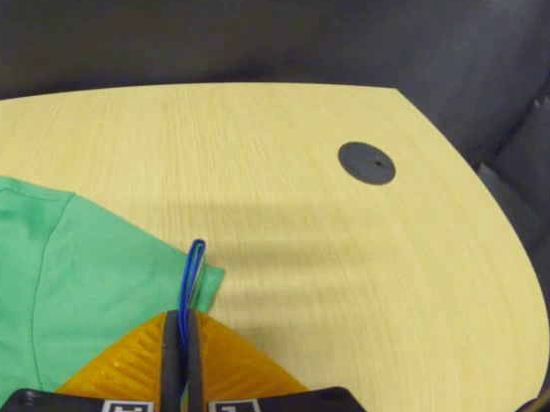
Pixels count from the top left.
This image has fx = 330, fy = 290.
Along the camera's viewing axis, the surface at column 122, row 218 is 185 mm out.
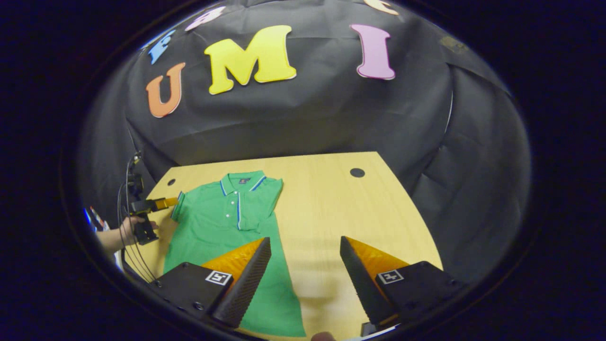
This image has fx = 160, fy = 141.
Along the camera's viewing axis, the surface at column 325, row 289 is 215 mm out.
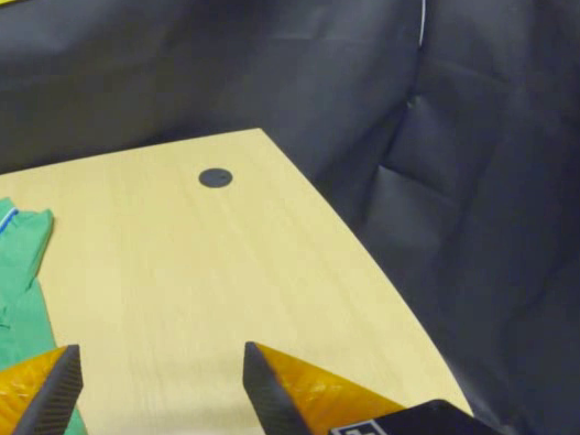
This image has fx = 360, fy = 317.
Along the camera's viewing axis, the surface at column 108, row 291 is 353 mm out.
